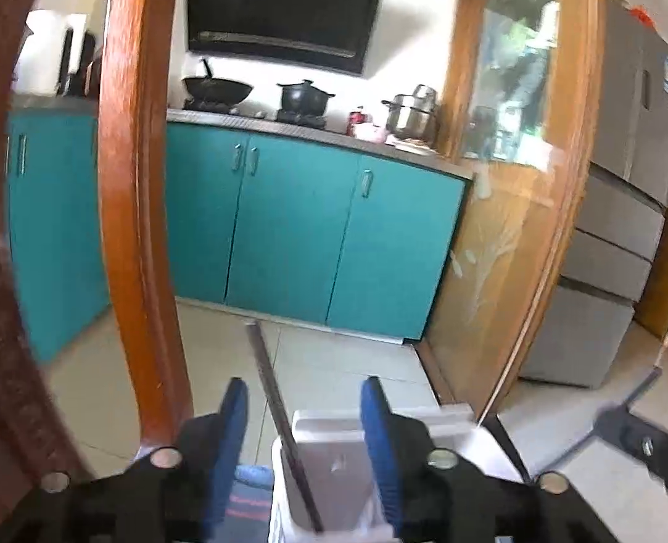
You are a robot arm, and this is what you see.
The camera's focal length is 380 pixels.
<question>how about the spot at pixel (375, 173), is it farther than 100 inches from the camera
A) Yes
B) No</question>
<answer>B</answer>
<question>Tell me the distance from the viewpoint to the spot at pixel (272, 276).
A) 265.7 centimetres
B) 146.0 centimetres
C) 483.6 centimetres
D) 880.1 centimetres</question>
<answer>B</answer>
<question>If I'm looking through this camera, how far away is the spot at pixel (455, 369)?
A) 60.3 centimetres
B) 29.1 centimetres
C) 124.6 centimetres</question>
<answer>C</answer>
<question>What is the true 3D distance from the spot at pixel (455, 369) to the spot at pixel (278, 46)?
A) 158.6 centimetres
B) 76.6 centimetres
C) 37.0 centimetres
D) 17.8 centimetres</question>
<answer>A</answer>
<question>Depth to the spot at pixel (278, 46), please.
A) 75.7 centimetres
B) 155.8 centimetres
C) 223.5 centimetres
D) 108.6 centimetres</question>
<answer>B</answer>
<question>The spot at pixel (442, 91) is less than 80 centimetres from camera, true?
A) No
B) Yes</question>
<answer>A</answer>
